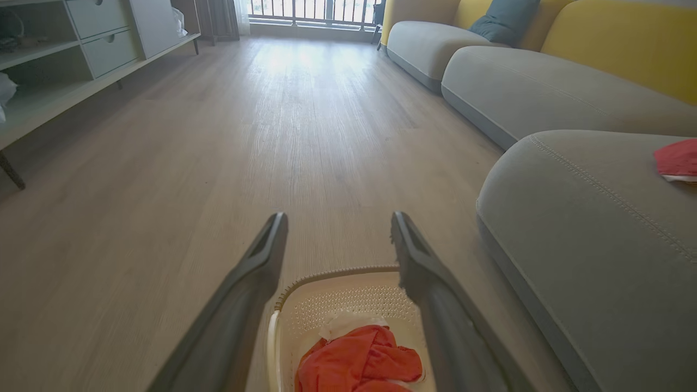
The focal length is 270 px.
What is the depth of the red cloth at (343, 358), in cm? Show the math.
True size ≈ 21.0 cm
Opposite edges: (301, 358), (419, 358)
Apparent size = 419 − 301 = 118 px
Depth = focal length × true size / apparent size = 270 × 21.0 / 118 = 48.1 cm
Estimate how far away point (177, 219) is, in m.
0.76
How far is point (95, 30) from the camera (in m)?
1.04
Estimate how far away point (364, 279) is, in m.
0.48
